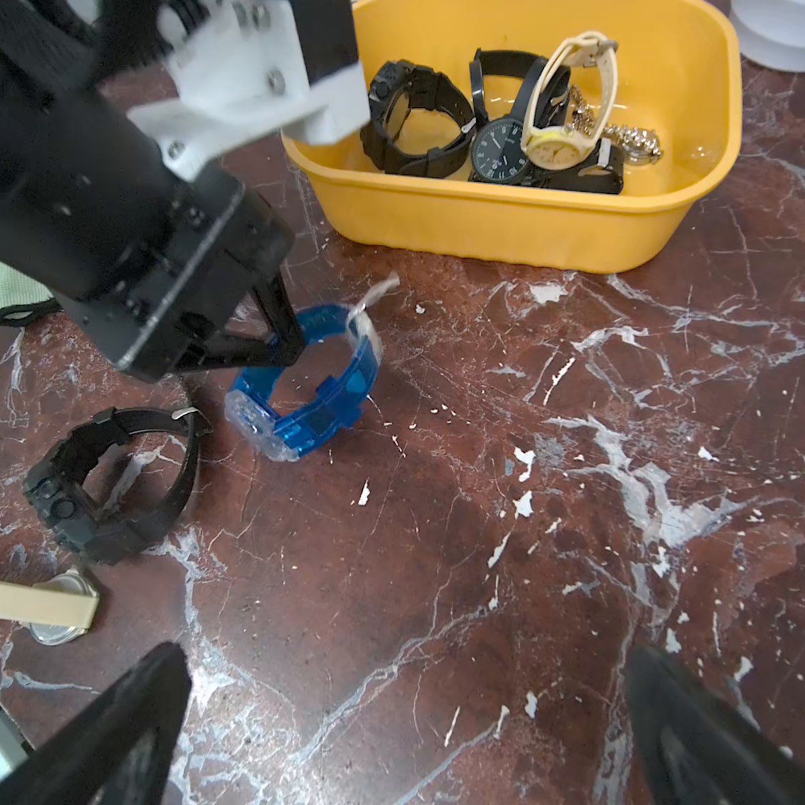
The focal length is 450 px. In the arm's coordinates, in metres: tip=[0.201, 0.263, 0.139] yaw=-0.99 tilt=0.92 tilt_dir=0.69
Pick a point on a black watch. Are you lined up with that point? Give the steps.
Black watch: pixel (108, 502)
Spot straight below the gripper: (445, 653)
Error right in the image ≈ -0.192 m
Error up in the image ≈ 0.072 m
Image right, in the arm's axes = (cos(yaw), sin(yaw)) = (cos(-0.99), sin(-0.99)) = (0.549, -0.836)
Image up, in the arm's axes = (-sin(yaw), cos(yaw)) = (0.836, 0.549)
Move = error right × image right + error up × image up = -0.192 × (0.549, -0.836) + 0.072 × (0.836, 0.549) = (-0.045, 0.200) m
New position = tip + move = (0.201, 0.263) + (-0.045, 0.200) = (0.156, 0.463) m
Length of the move = √((-0.045)² + 0.200²) = 0.205 m
Lined up (within 0.02 m)? 0.205 ≥ 0.02, so no
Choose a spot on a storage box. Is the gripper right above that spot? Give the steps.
Storage box: pixel (506, 230)
Spot straight below the gripper: (445, 653)
Error right in the image ≈ 0.043 m
Error up in the image ≈ 0.197 m
Image right, in the arm's axes = (cos(yaw), sin(yaw)) = (cos(-0.99), sin(-0.99)) = (0.549, -0.836)
Image up, in the arm's axes = (-sin(yaw), cos(yaw)) = (0.836, 0.549)
Move = error right × image right + error up × image up = 0.043 × (0.549, -0.836) + 0.197 × (0.836, 0.549) = (0.188, 0.072) m
New position = tip + move = (0.201, 0.263) + (0.188, 0.072) = (0.389, 0.335) m
Length of the move = √(0.188² + 0.072²) = 0.201 m
Lined up (within 0.02 m)? 0.201 ≥ 0.02, so no
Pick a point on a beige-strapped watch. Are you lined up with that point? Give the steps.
Beige-strapped watch: pixel (11, 599)
Spot straight below the gripper: (445, 653)
Error right in the image ≈ -0.207 m
Error up in the image ≈ 0.021 m
Image right, in the arm's axes = (cos(yaw), sin(yaw)) = (cos(-0.99), sin(-0.99)) = (0.549, -0.836)
Image up, in the arm's axes = (-sin(yaw), cos(yaw)) = (0.836, 0.549)
Move = error right × image right + error up × image up = -0.207 × (0.549, -0.836) + 0.021 × (0.836, 0.549) = (-0.096, 0.185) m
New position = tip + move = (0.201, 0.263) + (-0.096, 0.185) = (0.105, 0.448) m
Length of the move = √((-0.096)² + 0.185²) = 0.208 m
Lined up (within 0.02 m)? 0.208 ≥ 0.02, so no
